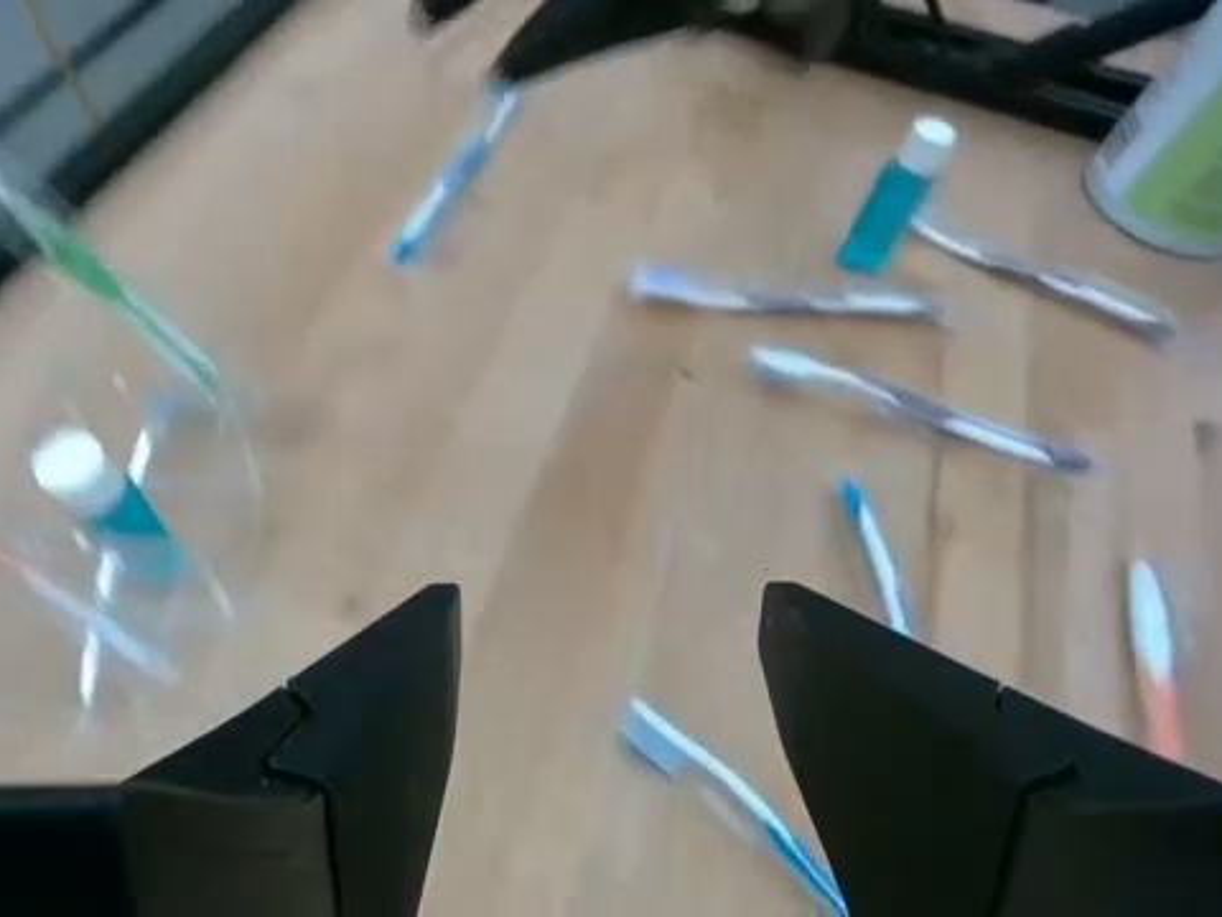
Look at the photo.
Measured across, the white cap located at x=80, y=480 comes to 21 millimeters.
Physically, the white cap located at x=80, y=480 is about 31 millimeters in length.
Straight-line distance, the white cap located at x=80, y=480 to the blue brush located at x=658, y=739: 234 millimeters.
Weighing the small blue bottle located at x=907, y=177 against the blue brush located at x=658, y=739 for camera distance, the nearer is the blue brush.
